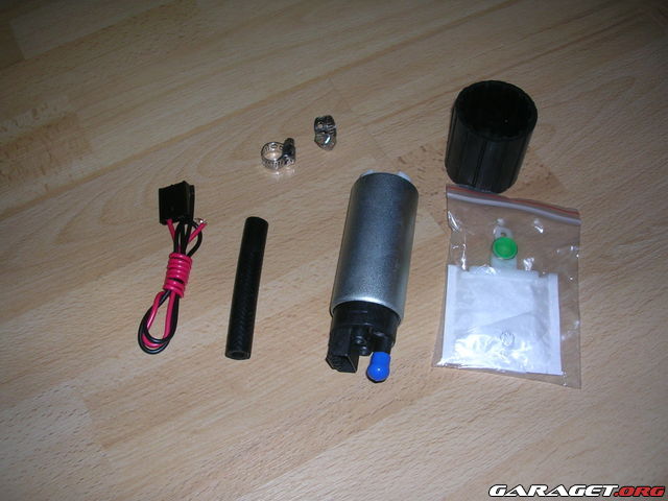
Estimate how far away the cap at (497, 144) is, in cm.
44.0
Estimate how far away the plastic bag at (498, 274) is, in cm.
40.8
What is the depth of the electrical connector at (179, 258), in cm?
41.7
